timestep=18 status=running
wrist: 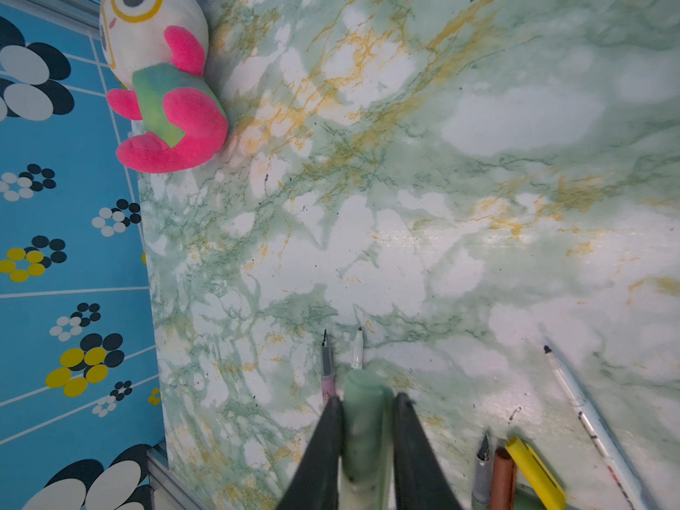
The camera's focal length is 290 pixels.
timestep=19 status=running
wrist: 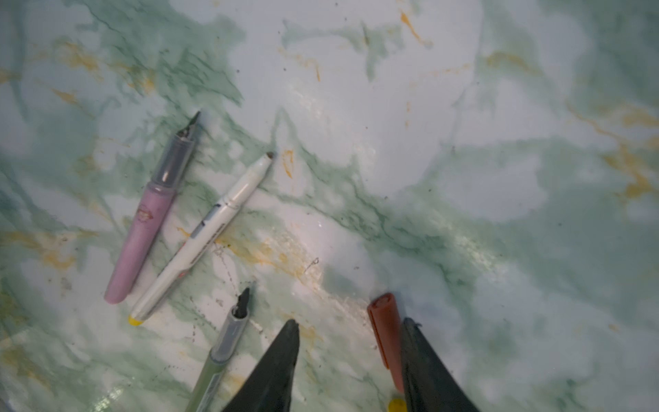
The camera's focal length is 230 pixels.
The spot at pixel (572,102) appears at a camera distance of 82 mm.
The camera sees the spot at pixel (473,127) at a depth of 90 mm.
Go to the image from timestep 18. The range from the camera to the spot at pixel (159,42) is 285 mm.
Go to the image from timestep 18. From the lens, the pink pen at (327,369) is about 270 mm away.
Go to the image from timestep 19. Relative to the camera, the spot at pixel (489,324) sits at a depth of 101 mm.
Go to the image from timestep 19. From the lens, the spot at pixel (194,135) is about 115 mm away.
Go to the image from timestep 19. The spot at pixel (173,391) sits 149 mm from the camera.
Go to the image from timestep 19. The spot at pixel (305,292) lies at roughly 117 mm from the camera.
